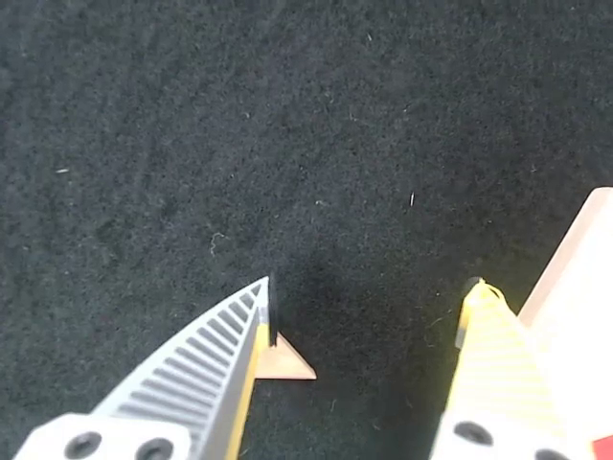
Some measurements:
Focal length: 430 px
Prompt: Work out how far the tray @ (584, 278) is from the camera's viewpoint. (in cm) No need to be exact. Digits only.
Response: 15

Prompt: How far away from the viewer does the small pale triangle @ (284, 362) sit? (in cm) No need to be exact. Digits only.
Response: 15

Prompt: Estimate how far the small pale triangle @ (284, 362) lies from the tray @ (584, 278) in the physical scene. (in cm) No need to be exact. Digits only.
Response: 11

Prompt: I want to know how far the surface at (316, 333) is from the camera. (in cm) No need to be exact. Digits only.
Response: 15

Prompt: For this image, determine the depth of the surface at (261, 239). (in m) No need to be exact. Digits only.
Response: 0.14

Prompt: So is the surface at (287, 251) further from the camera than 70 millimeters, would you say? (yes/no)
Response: Yes.

